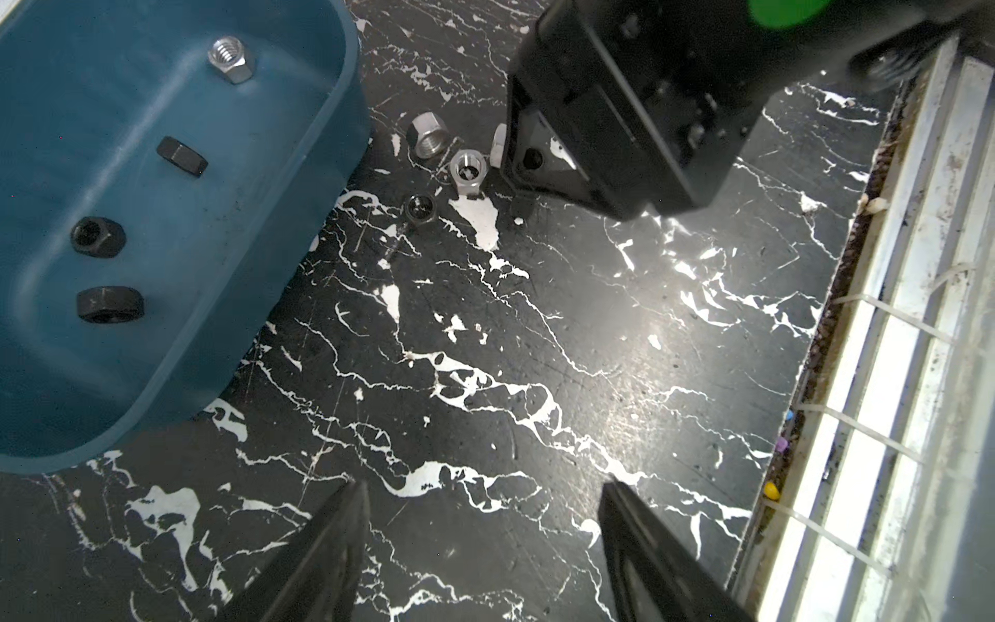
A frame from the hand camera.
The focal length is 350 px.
Want the silver nut @ column 229, row 55 closer to the image centre? Push it from which side, left or right?
Answer: Left.
Which border of the frame, left or right, lies nearest the silver nut @ column 229, row 55?
Answer: Left.
